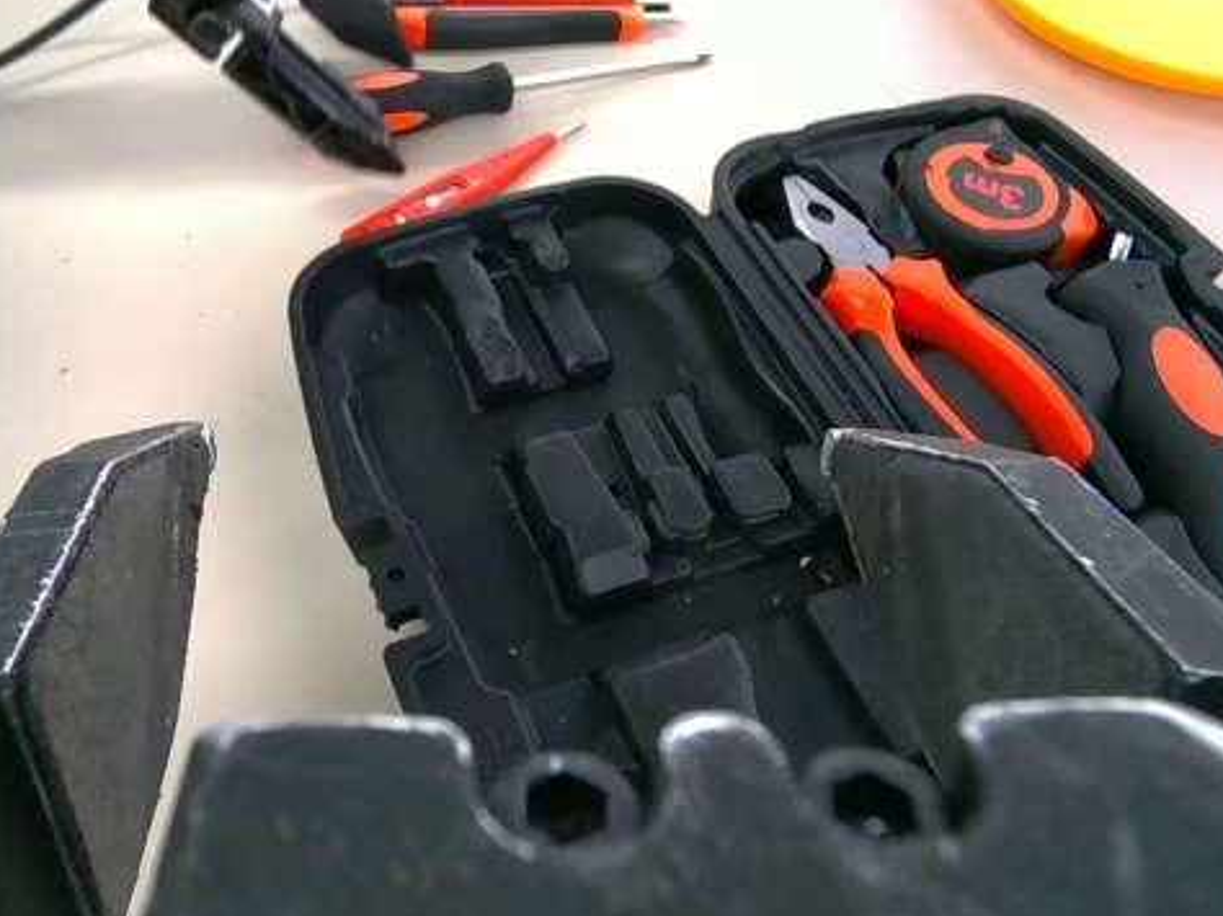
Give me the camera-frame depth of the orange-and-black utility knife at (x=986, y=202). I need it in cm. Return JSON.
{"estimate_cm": 34.1}
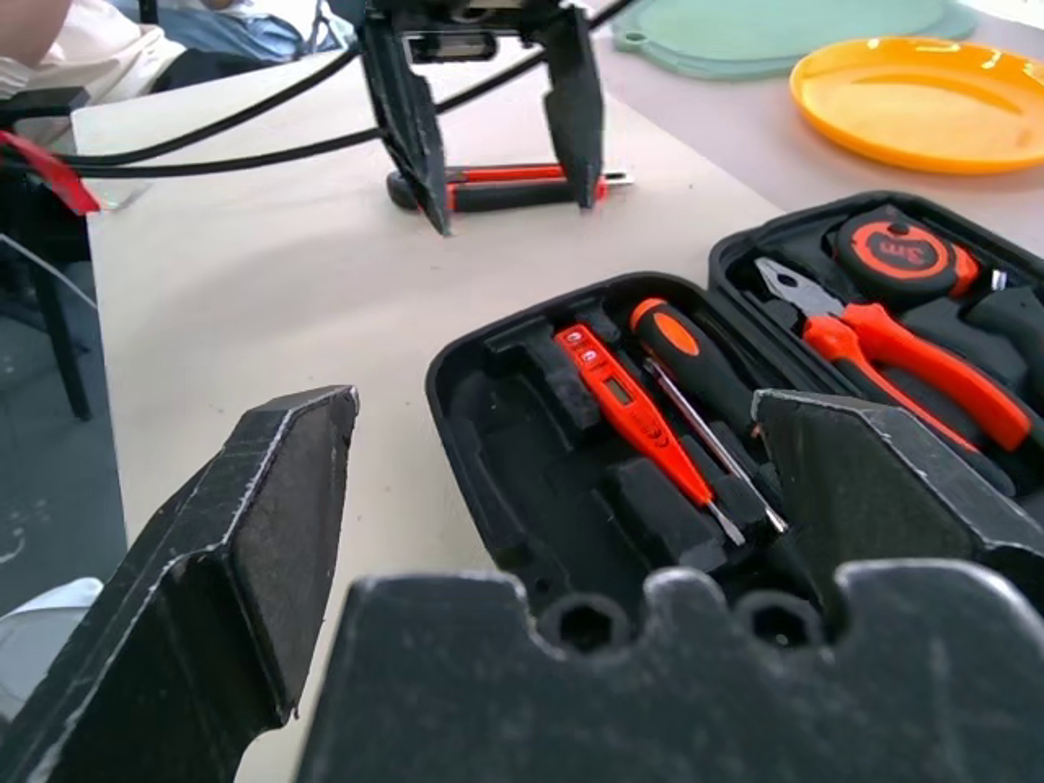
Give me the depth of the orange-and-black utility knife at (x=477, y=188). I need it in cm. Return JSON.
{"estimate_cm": 39.2}
